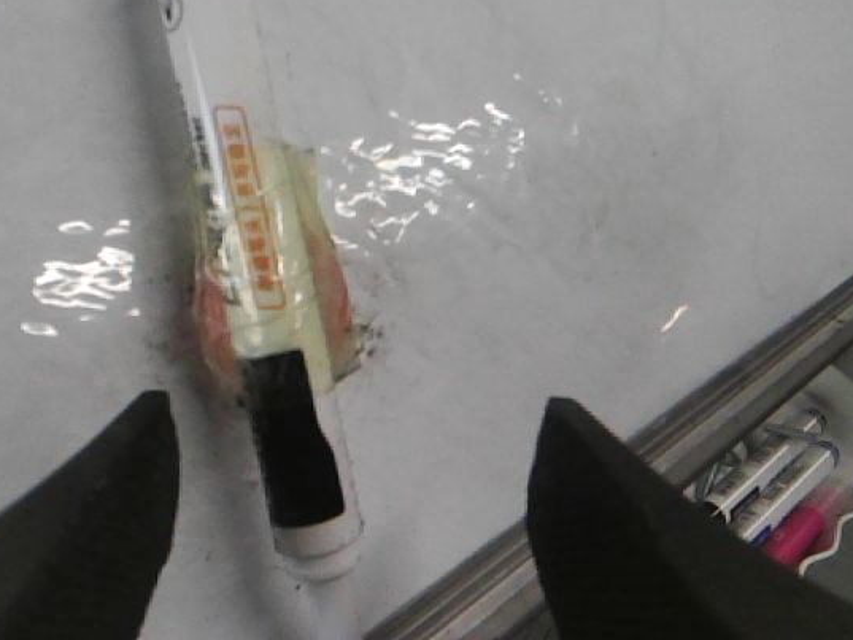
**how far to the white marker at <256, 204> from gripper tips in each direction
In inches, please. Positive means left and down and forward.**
[0.6, -1.2, 0.8]

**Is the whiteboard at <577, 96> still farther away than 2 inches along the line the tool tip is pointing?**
yes

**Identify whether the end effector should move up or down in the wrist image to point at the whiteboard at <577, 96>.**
up

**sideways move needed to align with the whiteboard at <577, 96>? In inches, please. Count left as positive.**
-2.3

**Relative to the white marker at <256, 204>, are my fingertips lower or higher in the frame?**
lower

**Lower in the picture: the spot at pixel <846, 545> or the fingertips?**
the spot at pixel <846, 545>

